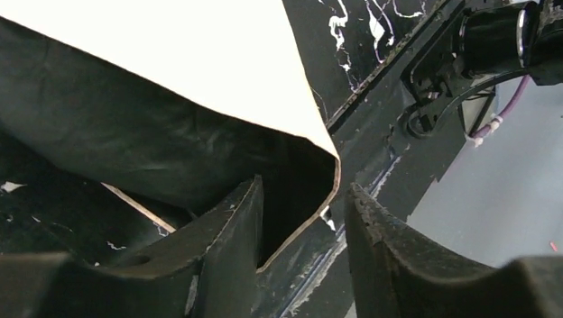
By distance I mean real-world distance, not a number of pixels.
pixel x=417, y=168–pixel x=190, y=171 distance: 0.25 metres
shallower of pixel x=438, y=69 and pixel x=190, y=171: Pixel x=190, y=171
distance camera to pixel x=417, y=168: 0.35 metres
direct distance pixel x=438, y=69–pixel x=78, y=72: 0.30 metres
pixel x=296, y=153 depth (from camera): 0.16 metres
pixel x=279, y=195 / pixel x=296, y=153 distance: 0.02 metres
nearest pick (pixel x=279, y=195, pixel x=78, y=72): Pixel x=78, y=72
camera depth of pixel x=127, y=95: 0.14 metres
